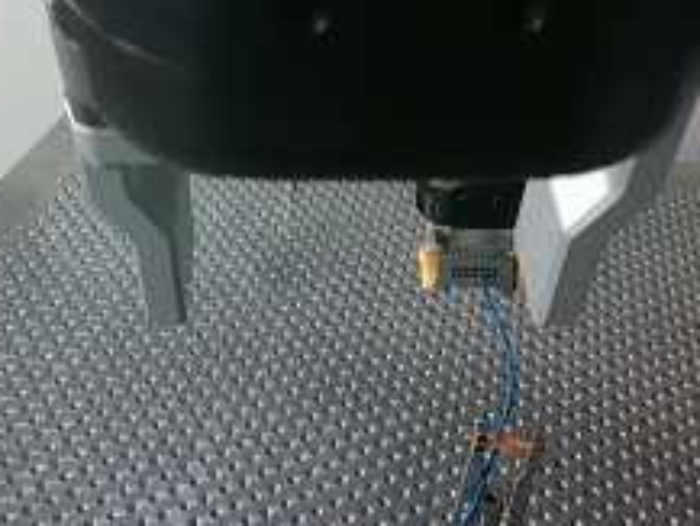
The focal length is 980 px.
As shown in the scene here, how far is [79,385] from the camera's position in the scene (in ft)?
2.235

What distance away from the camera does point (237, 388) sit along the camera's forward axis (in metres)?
0.699

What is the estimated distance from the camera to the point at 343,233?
2.876 feet

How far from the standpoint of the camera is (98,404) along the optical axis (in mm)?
668

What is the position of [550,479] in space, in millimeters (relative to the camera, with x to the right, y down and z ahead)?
(133, 144, 665)

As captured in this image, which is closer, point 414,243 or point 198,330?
point 198,330

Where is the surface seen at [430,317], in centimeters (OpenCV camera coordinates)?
(6.4, 4.4, 79.2)

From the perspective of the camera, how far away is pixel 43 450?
630 millimetres

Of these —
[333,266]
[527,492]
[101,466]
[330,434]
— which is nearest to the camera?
[527,492]

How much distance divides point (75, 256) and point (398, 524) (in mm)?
361

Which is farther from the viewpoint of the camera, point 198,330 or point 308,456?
point 198,330

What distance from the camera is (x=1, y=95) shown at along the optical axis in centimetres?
172.4

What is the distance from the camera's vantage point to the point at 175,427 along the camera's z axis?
2.166ft

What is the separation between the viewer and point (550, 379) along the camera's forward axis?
0.747 m

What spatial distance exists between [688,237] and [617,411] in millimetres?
271

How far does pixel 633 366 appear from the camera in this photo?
0.770 metres

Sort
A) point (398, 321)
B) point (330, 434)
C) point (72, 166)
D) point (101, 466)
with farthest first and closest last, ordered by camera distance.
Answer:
1. point (72, 166)
2. point (398, 321)
3. point (330, 434)
4. point (101, 466)

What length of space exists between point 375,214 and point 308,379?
23.9cm

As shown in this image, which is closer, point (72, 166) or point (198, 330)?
point (198, 330)

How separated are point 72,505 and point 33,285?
229mm

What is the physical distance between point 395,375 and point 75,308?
0.252m

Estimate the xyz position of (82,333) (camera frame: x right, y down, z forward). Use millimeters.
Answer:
(-201, 53, 726)

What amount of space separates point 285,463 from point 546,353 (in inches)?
9.40
